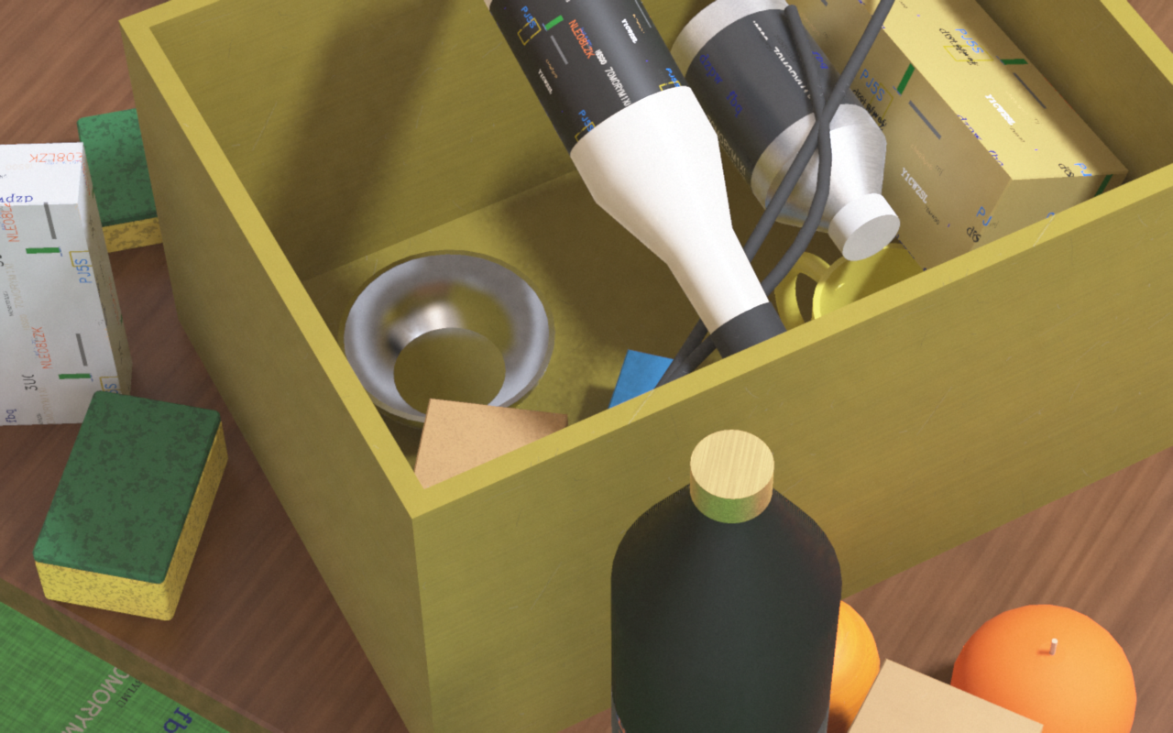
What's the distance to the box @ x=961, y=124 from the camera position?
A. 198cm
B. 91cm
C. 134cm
C. 134cm
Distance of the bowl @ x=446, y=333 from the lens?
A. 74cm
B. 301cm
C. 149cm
C. 149cm
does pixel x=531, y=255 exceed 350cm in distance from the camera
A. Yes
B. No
B. No
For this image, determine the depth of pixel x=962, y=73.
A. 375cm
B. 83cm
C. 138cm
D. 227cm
C. 138cm
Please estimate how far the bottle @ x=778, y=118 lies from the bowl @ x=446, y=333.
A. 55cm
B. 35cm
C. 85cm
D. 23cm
D. 23cm
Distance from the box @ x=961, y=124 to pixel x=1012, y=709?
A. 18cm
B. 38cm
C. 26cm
C. 26cm
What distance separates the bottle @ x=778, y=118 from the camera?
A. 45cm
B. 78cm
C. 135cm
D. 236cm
C. 135cm
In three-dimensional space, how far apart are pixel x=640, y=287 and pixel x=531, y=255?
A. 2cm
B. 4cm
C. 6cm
C. 6cm
